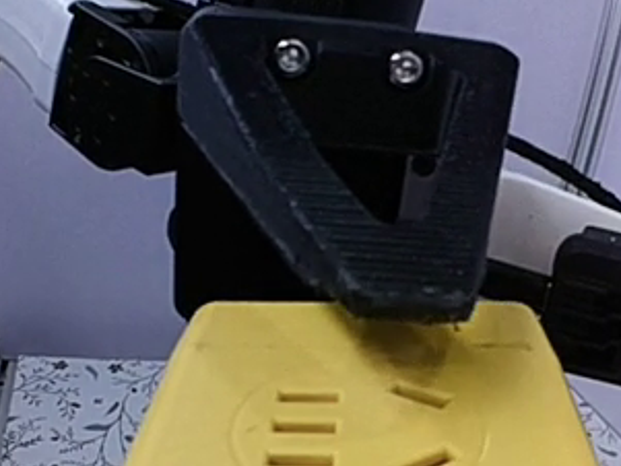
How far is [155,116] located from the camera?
246mm

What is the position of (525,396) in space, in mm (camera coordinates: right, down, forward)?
(27, 21, 86)

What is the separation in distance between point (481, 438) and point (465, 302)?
0.65 inches

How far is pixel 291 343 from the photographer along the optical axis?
0.319 ft

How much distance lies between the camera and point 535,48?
2.749ft

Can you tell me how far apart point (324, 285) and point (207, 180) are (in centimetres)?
7.3

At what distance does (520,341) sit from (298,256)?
0.116 feet

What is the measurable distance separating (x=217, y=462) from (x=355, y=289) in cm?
2.5

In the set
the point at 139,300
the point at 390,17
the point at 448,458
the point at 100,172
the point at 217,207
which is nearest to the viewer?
the point at 448,458

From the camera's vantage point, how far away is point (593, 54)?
86.1 centimetres

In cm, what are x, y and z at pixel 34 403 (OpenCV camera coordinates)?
(-28.6, 17.2, 67.5)

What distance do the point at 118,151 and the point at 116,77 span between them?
0.028m

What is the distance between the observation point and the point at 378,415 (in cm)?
8.3

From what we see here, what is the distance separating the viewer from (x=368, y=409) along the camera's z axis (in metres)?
0.084

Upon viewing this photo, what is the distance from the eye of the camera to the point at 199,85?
12.2cm

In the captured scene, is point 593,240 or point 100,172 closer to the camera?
point 593,240

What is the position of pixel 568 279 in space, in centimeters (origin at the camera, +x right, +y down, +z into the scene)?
(6.2, 1.1, 16.3)

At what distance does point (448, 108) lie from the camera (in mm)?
126

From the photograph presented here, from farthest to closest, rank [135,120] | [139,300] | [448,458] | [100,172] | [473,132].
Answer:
1. [139,300]
2. [100,172]
3. [135,120]
4. [473,132]
5. [448,458]

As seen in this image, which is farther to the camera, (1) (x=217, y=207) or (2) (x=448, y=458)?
(1) (x=217, y=207)

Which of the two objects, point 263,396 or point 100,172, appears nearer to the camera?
point 263,396

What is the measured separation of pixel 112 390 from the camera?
0.727 m
